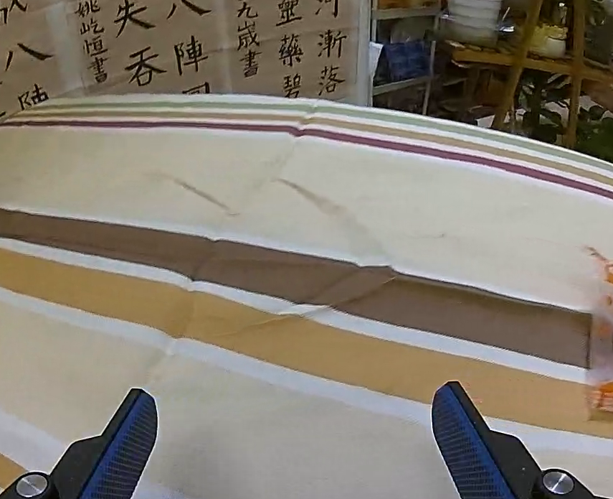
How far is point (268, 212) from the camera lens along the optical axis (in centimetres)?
22.9

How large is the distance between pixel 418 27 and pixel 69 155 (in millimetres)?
1234

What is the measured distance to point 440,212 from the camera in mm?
229

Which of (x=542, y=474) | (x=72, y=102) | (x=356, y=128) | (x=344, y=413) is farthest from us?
(x=72, y=102)

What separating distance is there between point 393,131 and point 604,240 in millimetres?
162

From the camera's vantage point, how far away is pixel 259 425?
0.460 ft

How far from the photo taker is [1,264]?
20.4cm

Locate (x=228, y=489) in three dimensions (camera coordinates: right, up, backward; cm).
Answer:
(-2.4, -7.5, -12.2)

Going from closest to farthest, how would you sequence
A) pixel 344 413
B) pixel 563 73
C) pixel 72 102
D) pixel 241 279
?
pixel 344 413, pixel 241 279, pixel 72 102, pixel 563 73

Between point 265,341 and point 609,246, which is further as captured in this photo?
point 609,246

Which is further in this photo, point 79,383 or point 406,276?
point 406,276

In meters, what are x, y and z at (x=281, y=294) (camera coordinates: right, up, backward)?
(-0.011, -0.019, -0.186)

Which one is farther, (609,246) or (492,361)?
(609,246)

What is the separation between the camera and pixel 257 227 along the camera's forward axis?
22.1 cm

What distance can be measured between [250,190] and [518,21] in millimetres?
1066

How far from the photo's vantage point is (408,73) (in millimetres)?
1308

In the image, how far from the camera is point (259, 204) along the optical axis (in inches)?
9.27

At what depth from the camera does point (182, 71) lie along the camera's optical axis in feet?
2.525

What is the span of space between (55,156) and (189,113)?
114 millimetres

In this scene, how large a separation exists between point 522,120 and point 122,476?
1.366 m

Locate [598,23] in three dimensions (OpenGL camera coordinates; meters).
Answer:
(0.803, 0.639, -0.897)

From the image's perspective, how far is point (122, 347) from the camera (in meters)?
0.164

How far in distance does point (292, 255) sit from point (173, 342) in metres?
0.069
